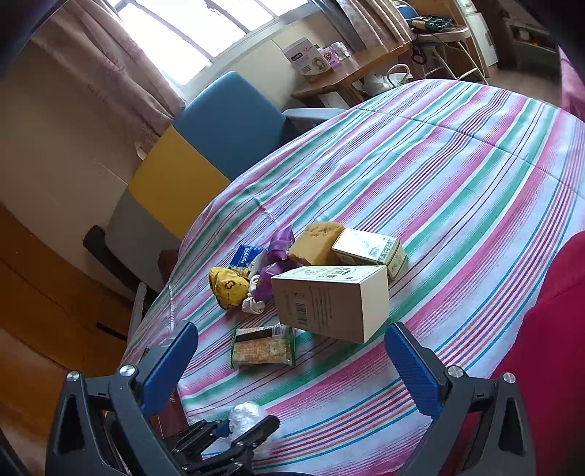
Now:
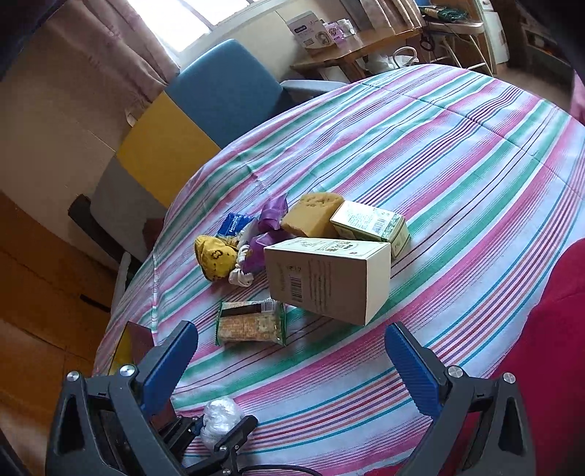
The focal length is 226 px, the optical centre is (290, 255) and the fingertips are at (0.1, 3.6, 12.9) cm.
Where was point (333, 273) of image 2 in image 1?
[331, 297]
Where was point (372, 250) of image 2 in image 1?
[366, 274]
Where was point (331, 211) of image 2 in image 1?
[333, 240]
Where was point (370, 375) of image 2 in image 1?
[374, 389]
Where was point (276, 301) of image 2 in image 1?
[286, 326]
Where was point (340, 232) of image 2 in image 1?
[342, 259]
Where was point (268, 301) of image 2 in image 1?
[277, 326]
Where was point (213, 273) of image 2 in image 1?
[227, 302]
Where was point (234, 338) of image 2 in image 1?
[247, 361]
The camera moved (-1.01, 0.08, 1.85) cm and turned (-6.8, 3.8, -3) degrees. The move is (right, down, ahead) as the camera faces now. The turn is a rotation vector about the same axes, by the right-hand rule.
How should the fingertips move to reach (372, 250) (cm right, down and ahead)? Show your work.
Same point in image 1: (366, 274)
Lens distortion: small
With the camera's turn undone = (366, 274) rotated by (6.8, -3.8, 3) degrees = (349, 250)
Disparity in x = 349 − 372 = -23 px
Pixels from centre = 349 − 290 = 59 px
Depth = (focal length × move right − pixels from centre × move ahead) / disparity = (226 × (-1.01) − 59 × 1.85) / (-23) = (-228.26 − 109.15) / (-23) = -337.41 / (-23) = 14.7 cm
Right of the camera ≈ 5.5 cm
Down from the camera ≈ -0.3 cm
From the fingertips = (right, down, depth) − fingertips = (5.5, -0.3, 14.7) − (0.1, 3.6, 12.9) = (5.4, -3.9, 1.8) cm
Would closing now pinch that exact spot? no
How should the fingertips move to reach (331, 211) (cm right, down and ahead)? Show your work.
Same point in image 1: (333, 240)
Lens distortion: too large to triangulate
Depth by eye ≈ 22.7 cm
Right of the camera = (x − centre x) × depth / focal length = (331 − 290) × 22.7 / 226 = 4.1 cm
Down from the camera = (y − centre y) × depth / focal length = (211 − 255) × 22.7 / 226 = -4.4 cm
From the fingertips = (right, down, depth) − fingertips = (4.1, -4.4, 22.7) − (0.1, 3.6, 12.9) = (4.0, -8.0, 9.8) cm
Would closing now pinch that exact spot? no
